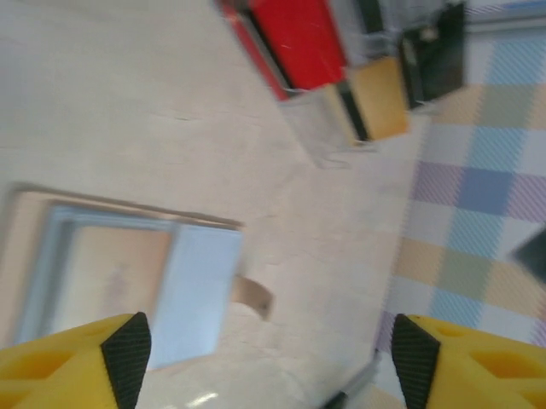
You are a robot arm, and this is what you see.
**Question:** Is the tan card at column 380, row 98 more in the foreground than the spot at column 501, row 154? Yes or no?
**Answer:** Yes.

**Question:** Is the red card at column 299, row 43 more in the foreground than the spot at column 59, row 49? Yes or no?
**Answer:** No.

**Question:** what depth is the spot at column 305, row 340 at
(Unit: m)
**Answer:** Close to 0.413 m.

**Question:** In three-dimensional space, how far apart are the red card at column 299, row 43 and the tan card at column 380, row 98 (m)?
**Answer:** Somewhere around 0.093 m.

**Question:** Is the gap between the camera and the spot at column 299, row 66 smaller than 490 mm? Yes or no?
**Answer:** Yes.

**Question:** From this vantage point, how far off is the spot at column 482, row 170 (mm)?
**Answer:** 678 mm from the camera.

